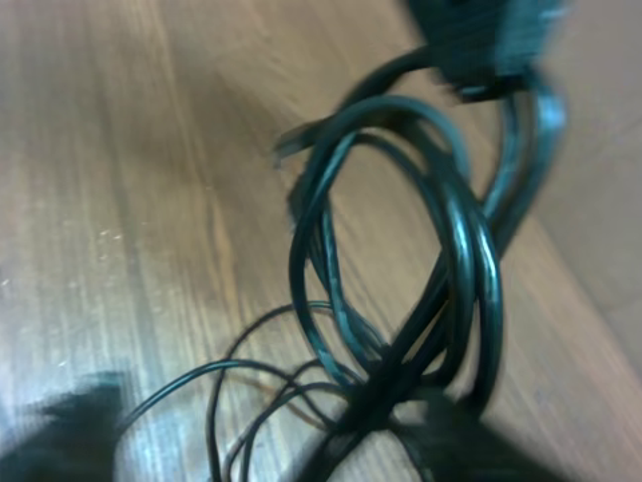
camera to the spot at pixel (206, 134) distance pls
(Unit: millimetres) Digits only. 398
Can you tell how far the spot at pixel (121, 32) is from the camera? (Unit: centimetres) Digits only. 41.6
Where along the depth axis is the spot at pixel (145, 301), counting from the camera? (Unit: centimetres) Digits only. 30.3
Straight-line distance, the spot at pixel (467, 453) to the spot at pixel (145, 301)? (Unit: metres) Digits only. 0.277
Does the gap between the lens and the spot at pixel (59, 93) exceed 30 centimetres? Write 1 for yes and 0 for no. 1
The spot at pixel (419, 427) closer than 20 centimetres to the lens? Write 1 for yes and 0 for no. 1
